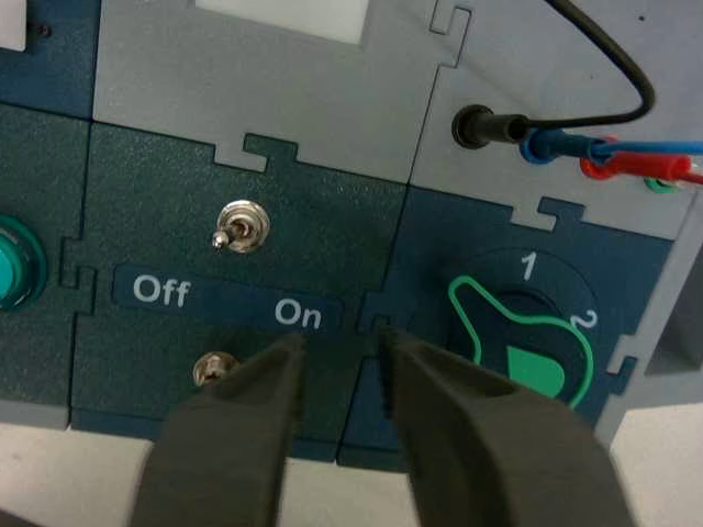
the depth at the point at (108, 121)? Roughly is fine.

13 cm

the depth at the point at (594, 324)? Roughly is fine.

18 cm

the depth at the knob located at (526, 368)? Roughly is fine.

15 cm

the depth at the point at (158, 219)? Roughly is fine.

14 cm

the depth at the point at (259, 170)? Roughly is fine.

14 cm

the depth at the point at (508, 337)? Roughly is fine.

15 cm

